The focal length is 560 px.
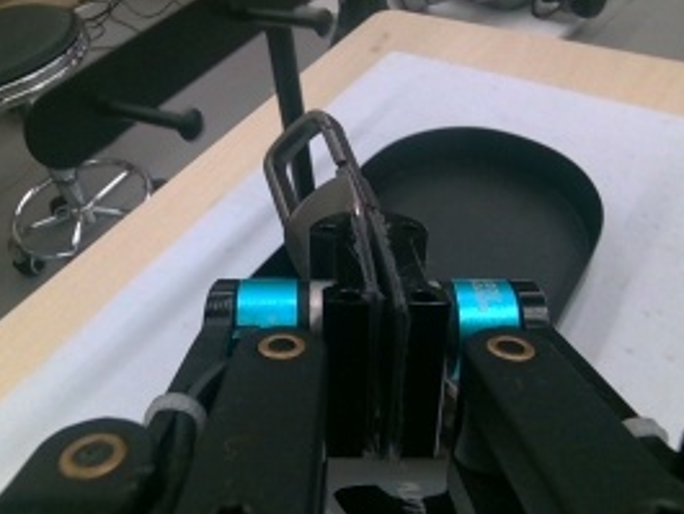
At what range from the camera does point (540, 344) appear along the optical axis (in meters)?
0.077

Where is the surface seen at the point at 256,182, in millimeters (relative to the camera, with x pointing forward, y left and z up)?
(419, 64, 56)

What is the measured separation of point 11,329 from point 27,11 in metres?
0.873

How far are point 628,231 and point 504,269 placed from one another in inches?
3.40

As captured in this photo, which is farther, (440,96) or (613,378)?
(440,96)

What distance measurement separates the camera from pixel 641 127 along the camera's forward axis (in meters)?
0.428

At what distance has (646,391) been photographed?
287mm

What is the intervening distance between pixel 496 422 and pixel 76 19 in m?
1.071

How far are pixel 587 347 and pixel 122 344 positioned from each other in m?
0.263

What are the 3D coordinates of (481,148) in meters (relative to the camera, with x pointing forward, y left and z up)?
(0.397, -0.097, 0.076)

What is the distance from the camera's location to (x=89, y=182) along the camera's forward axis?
1345 millimetres

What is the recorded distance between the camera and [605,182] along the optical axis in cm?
39.1

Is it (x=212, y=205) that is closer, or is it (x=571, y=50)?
(x=212, y=205)

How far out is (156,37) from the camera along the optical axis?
0.568 feet

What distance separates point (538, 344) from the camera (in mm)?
77

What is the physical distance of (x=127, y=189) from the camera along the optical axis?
133.9cm

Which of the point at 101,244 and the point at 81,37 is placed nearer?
the point at 101,244

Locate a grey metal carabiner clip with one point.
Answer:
(318,176)
